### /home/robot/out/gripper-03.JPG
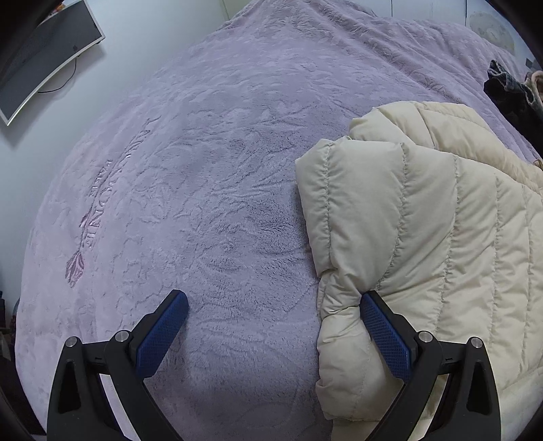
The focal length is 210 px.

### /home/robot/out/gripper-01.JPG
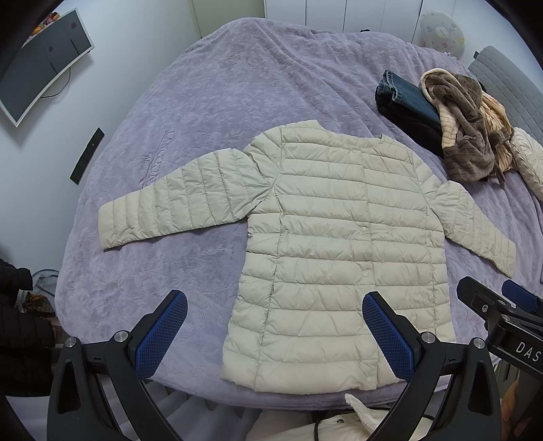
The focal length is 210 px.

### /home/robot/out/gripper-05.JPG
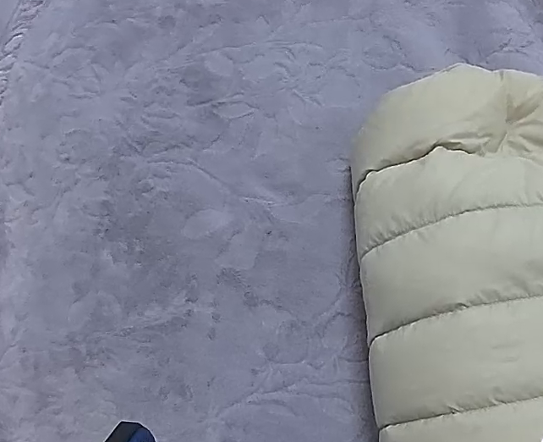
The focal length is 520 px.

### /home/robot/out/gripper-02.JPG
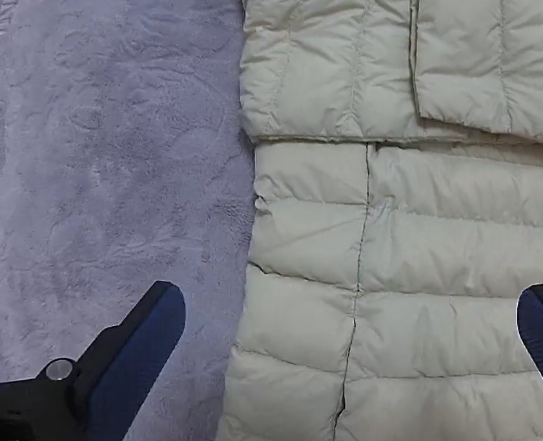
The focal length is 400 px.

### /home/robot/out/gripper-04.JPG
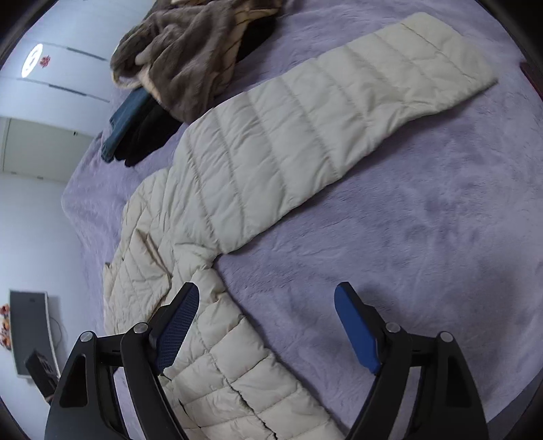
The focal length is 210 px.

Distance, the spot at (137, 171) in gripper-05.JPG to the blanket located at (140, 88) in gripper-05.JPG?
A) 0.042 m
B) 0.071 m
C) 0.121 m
B) 0.071 m
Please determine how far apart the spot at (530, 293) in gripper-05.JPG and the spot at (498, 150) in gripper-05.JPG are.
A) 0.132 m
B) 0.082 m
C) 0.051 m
B) 0.082 m
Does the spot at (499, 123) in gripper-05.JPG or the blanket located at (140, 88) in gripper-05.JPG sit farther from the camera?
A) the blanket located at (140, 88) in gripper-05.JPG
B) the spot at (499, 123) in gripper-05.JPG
A) the blanket located at (140, 88) in gripper-05.JPG
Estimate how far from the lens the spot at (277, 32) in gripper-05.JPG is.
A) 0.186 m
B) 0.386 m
B) 0.386 m
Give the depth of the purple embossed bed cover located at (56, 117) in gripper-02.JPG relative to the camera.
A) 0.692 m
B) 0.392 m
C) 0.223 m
C) 0.223 m
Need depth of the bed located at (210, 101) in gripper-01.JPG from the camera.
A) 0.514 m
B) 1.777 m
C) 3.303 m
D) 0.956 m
A) 0.514 m
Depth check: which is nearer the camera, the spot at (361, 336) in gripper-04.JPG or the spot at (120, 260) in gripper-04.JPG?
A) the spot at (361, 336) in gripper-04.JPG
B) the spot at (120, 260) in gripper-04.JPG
A) the spot at (361, 336) in gripper-04.JPG
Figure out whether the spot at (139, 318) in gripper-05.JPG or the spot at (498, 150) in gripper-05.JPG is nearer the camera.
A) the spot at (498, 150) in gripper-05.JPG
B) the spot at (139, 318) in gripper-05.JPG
A) the spot at (498, 150) in gripper-05.JPG
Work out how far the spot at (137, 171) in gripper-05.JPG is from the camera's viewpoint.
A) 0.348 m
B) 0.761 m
A) 0.348 m
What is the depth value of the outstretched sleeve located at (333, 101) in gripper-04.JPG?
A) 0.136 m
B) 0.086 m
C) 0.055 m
A) 0.136 m
